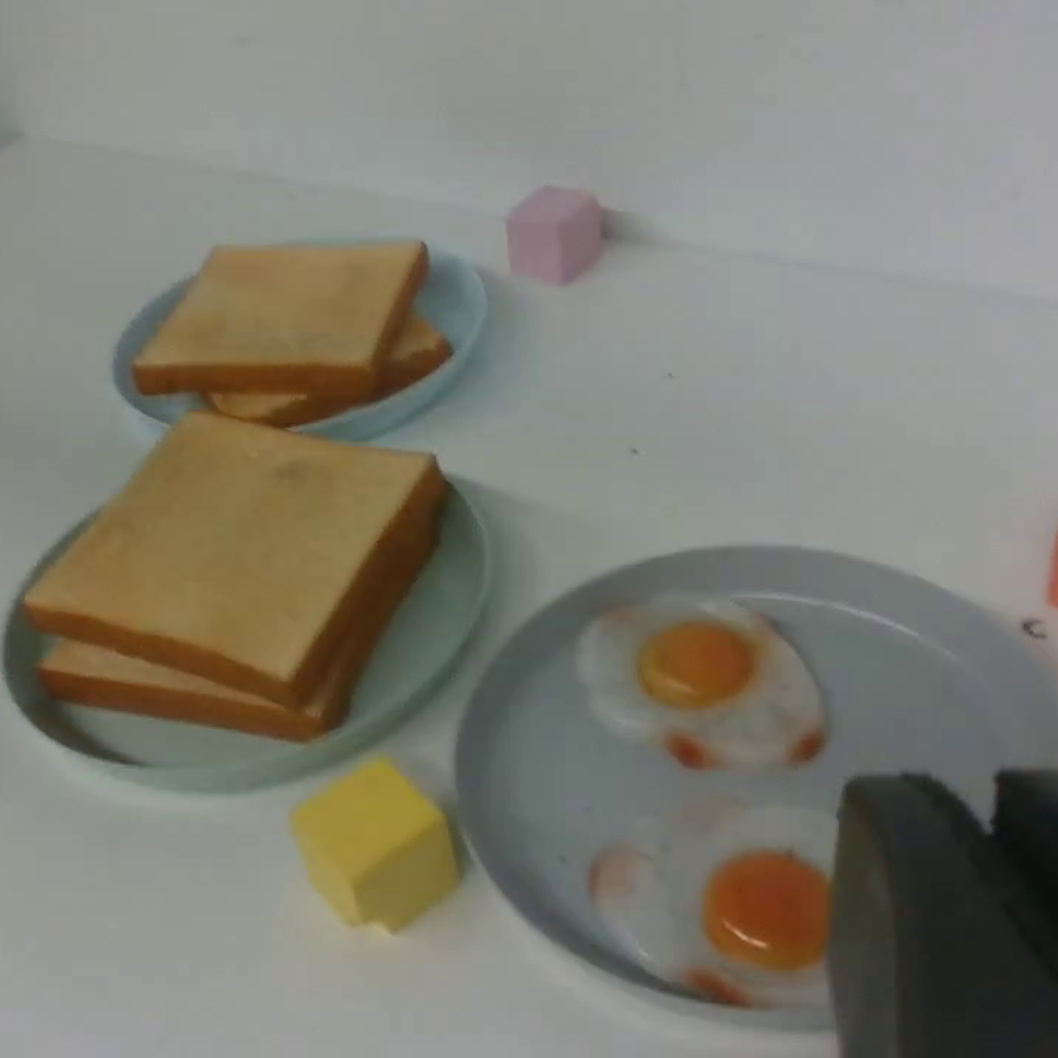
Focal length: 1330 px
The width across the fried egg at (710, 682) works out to 7.5 centimeters.
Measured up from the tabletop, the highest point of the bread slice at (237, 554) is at 5.0 centimeters.
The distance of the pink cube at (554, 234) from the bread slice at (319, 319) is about 12.7 centimeters.
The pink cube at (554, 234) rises 3.9 centimeters from the tabletop.
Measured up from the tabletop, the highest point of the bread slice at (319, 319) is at 4.2 centimeters.
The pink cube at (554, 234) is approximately 4.9 centimeters in width.
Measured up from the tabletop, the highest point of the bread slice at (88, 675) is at 2.0 centimeters.
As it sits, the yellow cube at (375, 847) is 3.7 centimeters tall.
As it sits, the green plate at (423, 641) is 1.6 centimeters tall.
